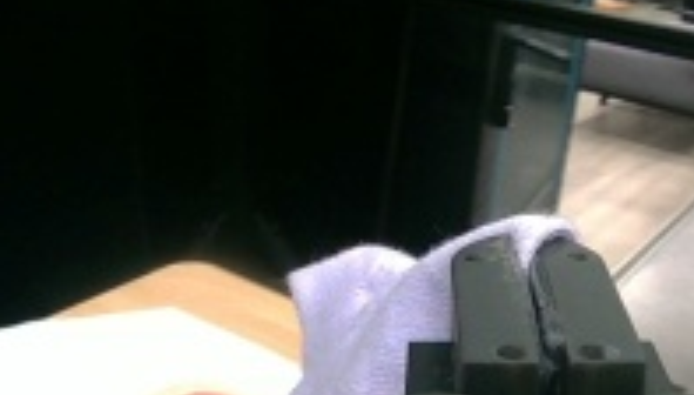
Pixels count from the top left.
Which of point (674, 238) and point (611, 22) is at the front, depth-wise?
point (611, 22)

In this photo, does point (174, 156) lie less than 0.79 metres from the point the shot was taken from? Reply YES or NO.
NO

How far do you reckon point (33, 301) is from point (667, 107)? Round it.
approx. 2.6 metres

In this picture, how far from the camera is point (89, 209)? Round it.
approx. 1.4 metres

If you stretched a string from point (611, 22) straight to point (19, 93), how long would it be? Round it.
approx. 0.9 metres

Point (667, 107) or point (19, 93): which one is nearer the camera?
point (19, 93)

